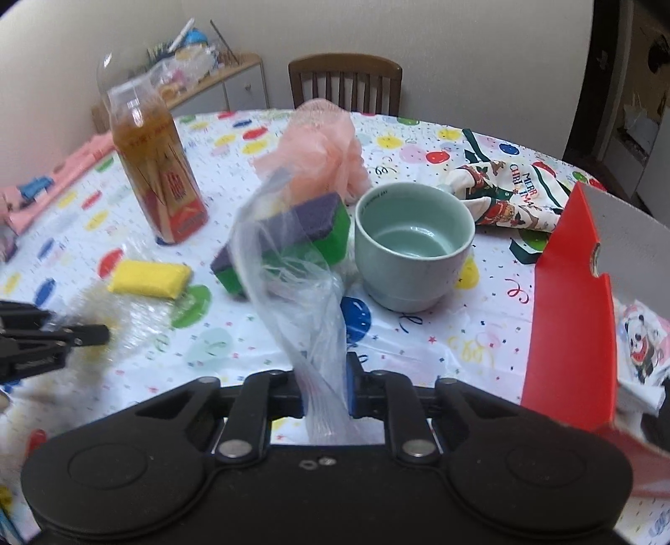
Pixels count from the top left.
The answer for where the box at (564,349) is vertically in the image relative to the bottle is down.
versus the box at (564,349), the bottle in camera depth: farther
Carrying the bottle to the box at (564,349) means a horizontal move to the right in the frame.
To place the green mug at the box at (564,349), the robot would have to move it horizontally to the right in the image.
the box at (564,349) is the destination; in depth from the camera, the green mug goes closer
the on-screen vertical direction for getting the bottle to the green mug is down
